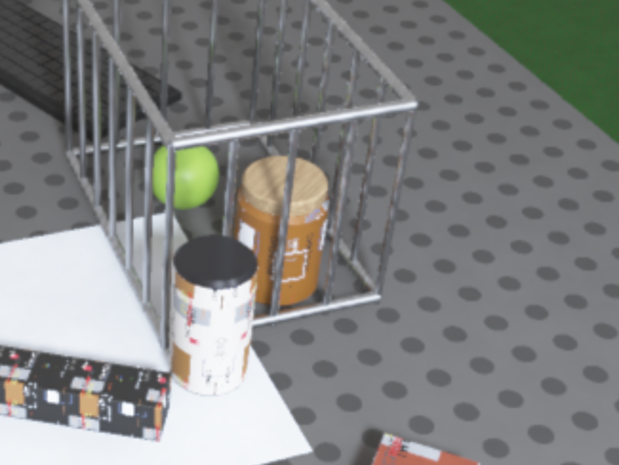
(1) How far from the camera would you say the spot at pixel column 277, row 418 is?
Solution: 979 millimetres from the camera.
(2) Which is nearer to us in this shot, the keyboard @ column 21, row 52 or the spot at pixel column 111, row 214?
Solution: That's the spot at pixel column 111, row 214.
(3) distance camera the box @ column 52, row 389
Solution: Approximately 923 millimetres.
